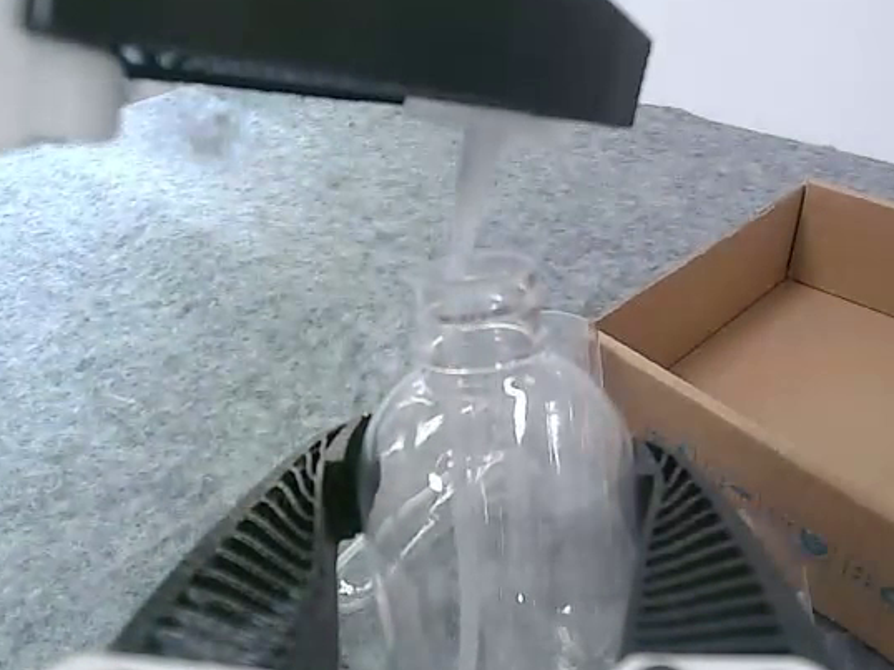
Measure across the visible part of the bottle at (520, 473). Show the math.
Physical span ≈ 4.2 cm
Opposite edges: (361, 481), (630, 468)
Apparent span = √((630 - 361)² + (481 - 468)²) = 269 px
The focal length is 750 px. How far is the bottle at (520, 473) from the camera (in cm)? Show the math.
Distance from the camera = focal length · physical span / apparent span = 750 · 4.2 / 269 = 11.7 cm
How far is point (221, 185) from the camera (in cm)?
55.1
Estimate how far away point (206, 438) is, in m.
0.341
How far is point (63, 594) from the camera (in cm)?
28.0
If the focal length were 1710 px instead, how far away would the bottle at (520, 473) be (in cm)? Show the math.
Distance from the camera = focal length · physical span / apparent span = 1710 · 4.2 / 269 = 26.7 cm
